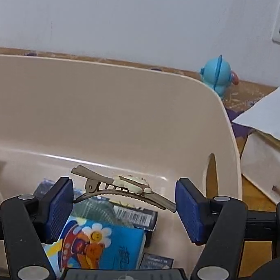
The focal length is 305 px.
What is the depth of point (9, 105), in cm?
30.7
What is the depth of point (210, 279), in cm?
5.6
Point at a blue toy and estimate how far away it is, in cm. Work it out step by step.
Location: (219, 75)
Opposite edges: (206, 63), (229, 85)
Apparent size = sqrt((229 - 206)^2 + (85 - 63)^2) = 32 px
Real size: about 5.0 cm
Depth = focal length * real size / apparent size = 305 * 5.0 / 32 = 47.7 cm
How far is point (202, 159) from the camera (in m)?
0.250
